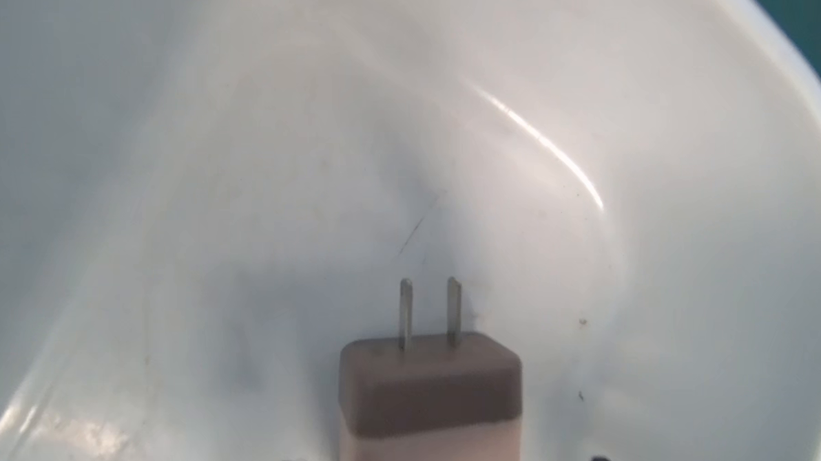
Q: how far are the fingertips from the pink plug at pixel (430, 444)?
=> 0.4cm.
